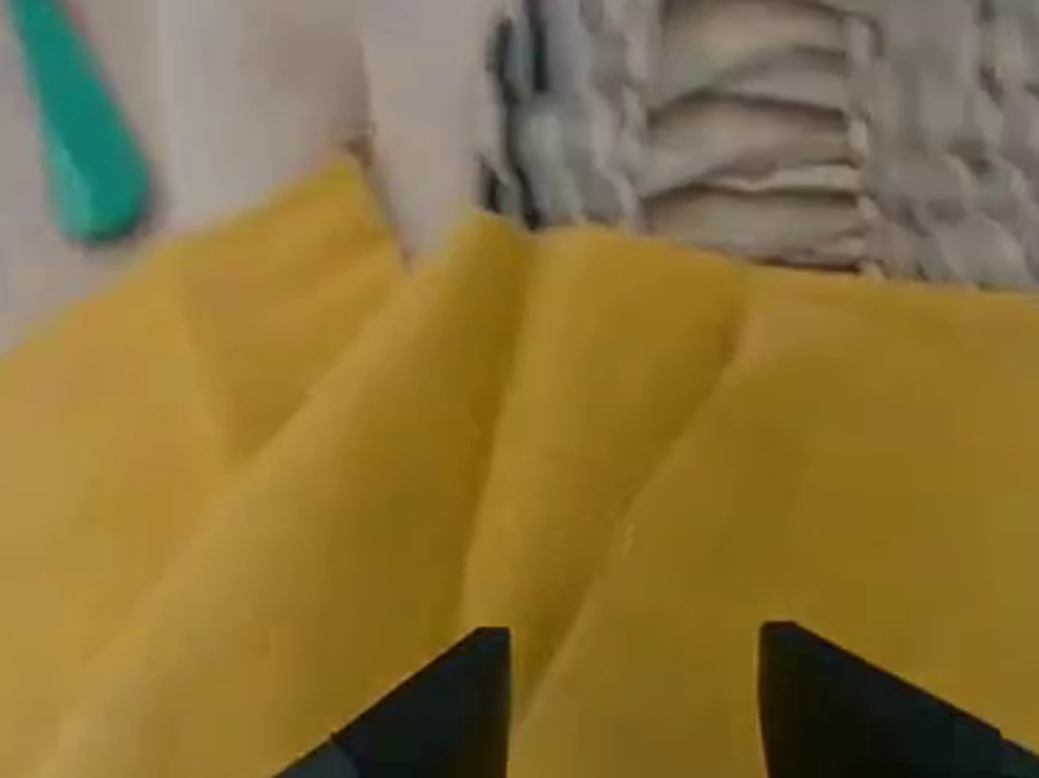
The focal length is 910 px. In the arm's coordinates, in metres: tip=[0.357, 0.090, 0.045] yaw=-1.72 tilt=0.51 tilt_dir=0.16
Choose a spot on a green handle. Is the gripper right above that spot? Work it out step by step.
Green handle: pixel (88, 152)
Spot straight below the gripper: (663, 661)
Gap right in the image ≈ -0.115 m
Gap up in the image ≈ 0.102 m
Image right, in the arm's axes = (cos(yaw), sin(yaw)) = (cos(-1.72), sin(-1.72)) = (-0.149, -0.989)
Image up, in the arm's axes = (-sin(yaw), cos(yaw)) = (0.989, -0.149)
Move = gap right × image right + gap up × image up = -0.115 × (-0.149, -0.989) + 0.102 × (0.989, -0.149) = (0.118, 0.099) m
New position = tip + move = (0.357, 0.090) + (0.118, 0.099) = (0.475, 0.189) m
Length of the move = √(0.118² + 0.099²) = 0.154 m
Lined up (within 0.02 m)? 0.154 ≥ 0.02, so no
